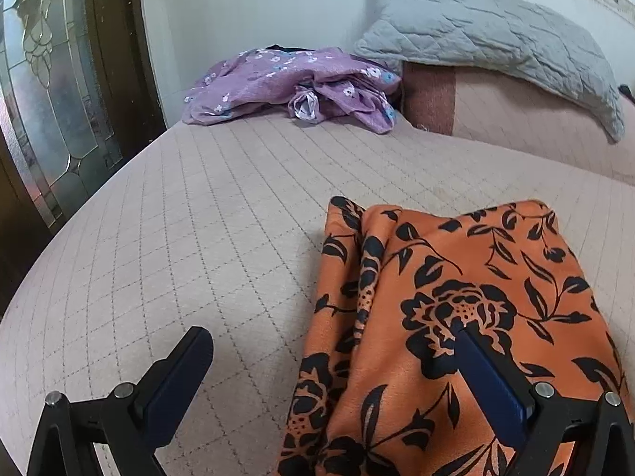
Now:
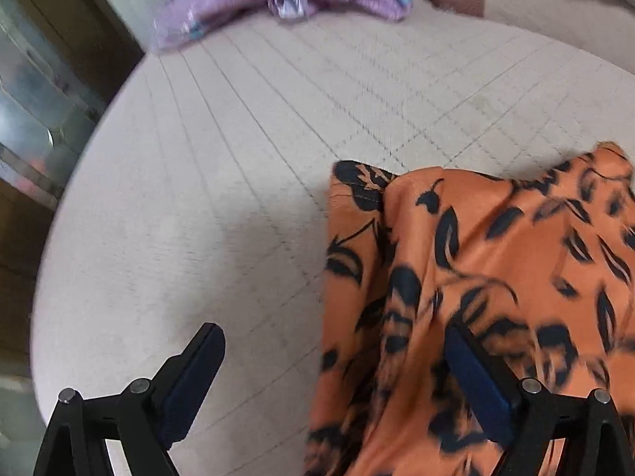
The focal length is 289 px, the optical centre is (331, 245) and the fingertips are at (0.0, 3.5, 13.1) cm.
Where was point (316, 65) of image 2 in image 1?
[319, 158]
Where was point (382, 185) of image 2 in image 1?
[360, 214]
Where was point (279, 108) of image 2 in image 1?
[289, 182]
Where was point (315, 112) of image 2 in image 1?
[316, 188]
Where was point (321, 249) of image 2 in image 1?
[313, 268]
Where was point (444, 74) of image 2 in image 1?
[413, 172]
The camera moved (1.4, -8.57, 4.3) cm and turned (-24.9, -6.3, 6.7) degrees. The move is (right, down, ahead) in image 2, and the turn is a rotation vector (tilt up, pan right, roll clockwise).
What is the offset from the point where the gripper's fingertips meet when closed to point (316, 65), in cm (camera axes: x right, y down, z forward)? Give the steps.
In image 1: (319, 158)
Lens distortion: too large to triangulate
Depth ~ 26.2 cm
Right of the camera ~ -1.6 cm
Down from the camera ~ -19.1 cm
From the fingertips = (right, down, depth) - fingertips = (-1.6, -19.1, 26.2) - (0.0, 3.5, 13.1) = (-1.6, -22.6, 13.1) cm
Is that point where the fingertips would close? no
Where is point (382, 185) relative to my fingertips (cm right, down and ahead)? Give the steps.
In image 1: (360, 214)
Lens distortion: small
With the camera's turn undone = (360, 214) rotated by (24.9, 6.3, -6.7) degrees = (388, 63)
Disparity in y = 63 - 185 = -122 px
Pixels from centre = 63 - 245 = -182 px
Depth = (focal length * move down - pixels from centre * move ahead) / disparity = (289 * (-8.57) - (-182) * 4.3) / (-122) = (-2476.73 - (-782.6)) / (-122) = -1694.13 / (-122) = 13.9 cm
Right of the camera = (x - centre x) * depth / focal length = (382 - 331) * 13.9 / 289 = 2.5 cm
Down from the camera = (y - centre y) * depth / focal length = (185 - 245) * 13.9 / 289 = -2.9 cm
From the fingertips = (right, down, depth) - fingertips = (2.5, -2.9, 13.9) - (0.0, 3.5, 13.1) = (2.5, -6.4, 0.8) cm
Is that point where the fingertips would close? no
